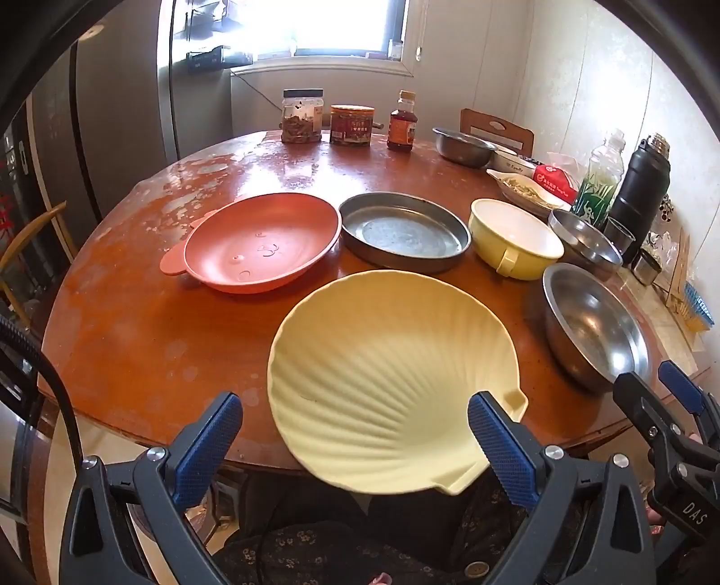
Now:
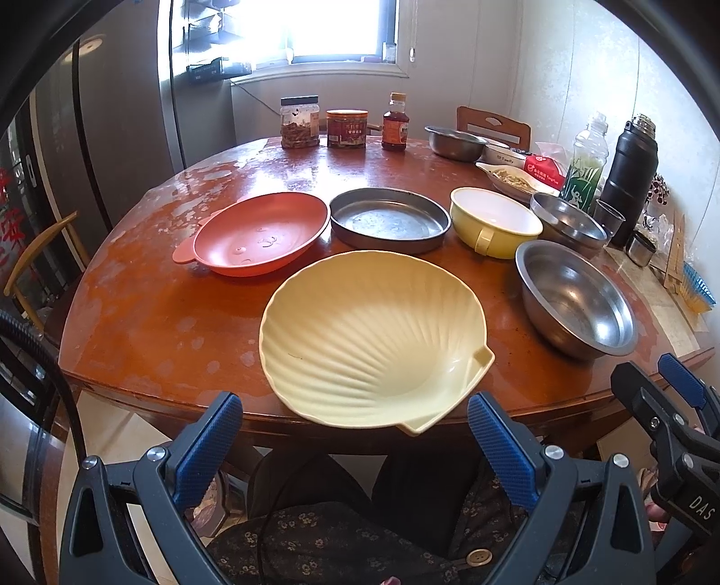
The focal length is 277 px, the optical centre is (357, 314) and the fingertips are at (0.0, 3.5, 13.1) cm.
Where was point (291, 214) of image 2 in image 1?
[296, 219]
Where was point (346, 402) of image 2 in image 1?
[368, 455]
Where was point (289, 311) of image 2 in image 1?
[299, 342]
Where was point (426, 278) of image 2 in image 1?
[452, 305]
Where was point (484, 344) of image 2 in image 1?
[517, 386]
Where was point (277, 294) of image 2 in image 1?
[286, 322]
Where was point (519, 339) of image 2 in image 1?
[541, 371]
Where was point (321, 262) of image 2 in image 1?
[336, 283]
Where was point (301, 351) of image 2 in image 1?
[315, 392]
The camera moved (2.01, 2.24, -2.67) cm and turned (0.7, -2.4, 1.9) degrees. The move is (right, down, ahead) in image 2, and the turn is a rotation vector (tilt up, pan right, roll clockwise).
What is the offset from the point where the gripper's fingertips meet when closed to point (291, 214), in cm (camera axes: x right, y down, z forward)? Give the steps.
Same point in image 1: (296, 219)
Lens distortion: small
Corrected for the turn = (296, 219) rotated by (-0.7, 2.4, -1.9) degrees = (305, 225)
Parallax in x = 305 - 291 = 14 px
Pixels from centre = 305 - 357 = -52 px
Depth = (focal length * move right - pixels from centre * move ahead) / parallax = (277 * 2.01 - (-52) * (-2.67)) / 14 = (556.77 - 138.84) / 14 = 417.93 / 14 = 29.9 cm
Right of the camera: about -7.6 cm
Down from the camera: about -11.5 cm
From the fingertips = (right, down, depth) - fingertips = (-7.6, -11.5, 29.9) - (0.0, 3.5, 13.1) = (-7.6, -15.0, 16.8) cm
Between the fingers? no
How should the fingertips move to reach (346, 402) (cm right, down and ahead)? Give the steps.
Same point in image 1: (368, 455)
Lens distortion: too large to triangulate
Depth: about 15.4 cm
Right of the camera: about -0.6 cm
Down from the camera: about 5.1 cm
From the fingertips = (right, down, depth) - fingertips = (-0.6, 5.1, 15.4) - (0.0, 3.5, 13.1) = (-0.6, 1.6, 2.3) cm
Between the fingers? no
